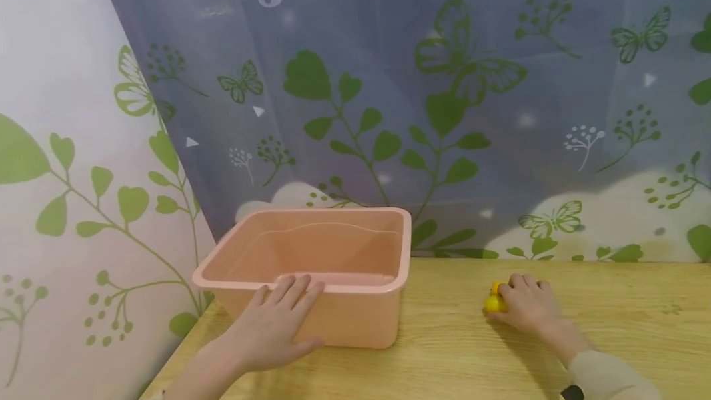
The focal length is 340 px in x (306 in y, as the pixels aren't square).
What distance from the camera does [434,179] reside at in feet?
2.008

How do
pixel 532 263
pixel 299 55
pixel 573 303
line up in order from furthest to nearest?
pixel 532 263
pixel 573 303
pixel 299 55

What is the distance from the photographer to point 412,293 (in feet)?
2.095

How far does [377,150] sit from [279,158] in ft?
0.625

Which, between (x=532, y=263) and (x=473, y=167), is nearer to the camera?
(x=473, y=167)

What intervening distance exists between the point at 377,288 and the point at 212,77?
0.479m

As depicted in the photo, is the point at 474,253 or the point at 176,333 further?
the point at 474,253

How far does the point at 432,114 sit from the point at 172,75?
464 millimetres

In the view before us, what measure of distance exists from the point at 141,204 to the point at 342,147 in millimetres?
338

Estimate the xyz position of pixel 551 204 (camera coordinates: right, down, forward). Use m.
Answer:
(0.362, 0.009, 0.603)

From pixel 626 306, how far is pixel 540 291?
19.7 centimetres

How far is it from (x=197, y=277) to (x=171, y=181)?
0.674 feet

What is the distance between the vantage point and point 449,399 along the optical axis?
18.08 inches

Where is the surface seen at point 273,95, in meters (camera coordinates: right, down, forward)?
(-0.138, -0.198, 0.573)

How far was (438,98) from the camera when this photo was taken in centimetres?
53.1

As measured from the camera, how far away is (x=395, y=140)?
0.582 meters

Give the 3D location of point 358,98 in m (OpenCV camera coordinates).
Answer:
(0.006, -0.186, 0.551)

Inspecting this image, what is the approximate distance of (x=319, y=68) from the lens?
53.2 centimetres

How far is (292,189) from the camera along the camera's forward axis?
68.1 cm

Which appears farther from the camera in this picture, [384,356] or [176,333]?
[176,333]

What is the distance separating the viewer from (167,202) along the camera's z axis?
58.8 cm

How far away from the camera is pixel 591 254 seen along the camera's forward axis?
64.7 cm

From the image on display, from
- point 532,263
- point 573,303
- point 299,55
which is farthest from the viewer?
point 532,263
